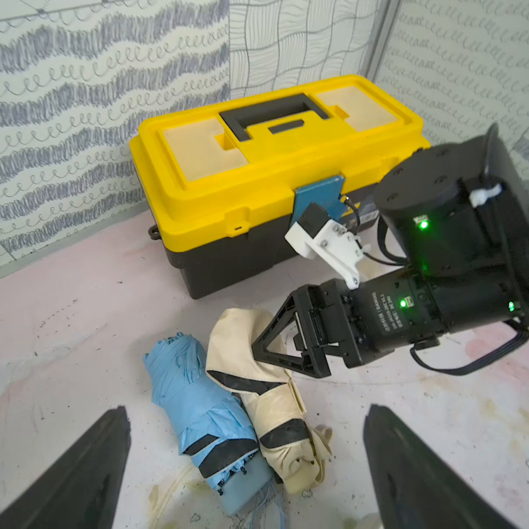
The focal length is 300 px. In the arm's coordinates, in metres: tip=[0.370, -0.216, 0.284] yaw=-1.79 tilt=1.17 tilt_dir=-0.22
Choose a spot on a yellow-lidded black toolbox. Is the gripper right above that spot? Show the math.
Yellow-lidded black toolbox: pixel (236, 162)
Where the gripper would land: (249, 489)
Offset right in the image ≈ -0.010 m
Offset up in the image ≈ 0.252 m
Image right, in the arm's axes = (cos(yaw), sin(yaw)) = (cos(-1.79), sin(-1.79)) = (-0.217, -0.976)
Image up, in the arm's axes = (-sin(yaw), cos(yaw)) = (0.976, -0.217)
Move = offset right × image right + offset up × image up = -0.010 × (-0.217, -0.976) + 0.252 × (0.976, -0.217) = (0.248, -0.045) m
Target = tip + move = (0.370, -0.216) + (0.248, -0.045) = (0.618, -0.261) m
Length of the move = √(0.248² + (-0.045)²) = 0.252 m
Lined up (within 0.02 m)? 0.252 ≥ 0.02, so no
